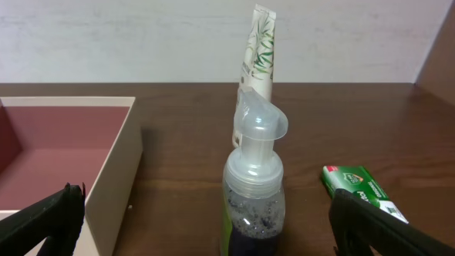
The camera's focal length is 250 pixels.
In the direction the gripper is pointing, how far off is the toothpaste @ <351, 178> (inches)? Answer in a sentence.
Counting only the direction the gripper points, the toothpaste @ <351, 178> is ahead of the jaw tips by 6.8 inches.
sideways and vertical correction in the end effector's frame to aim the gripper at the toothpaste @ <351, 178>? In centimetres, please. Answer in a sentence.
Aligning the claw with the toothpaste @ <351, 178> in the gripper frame takes 17.5 centimetres right and 12.2 centimetres down.
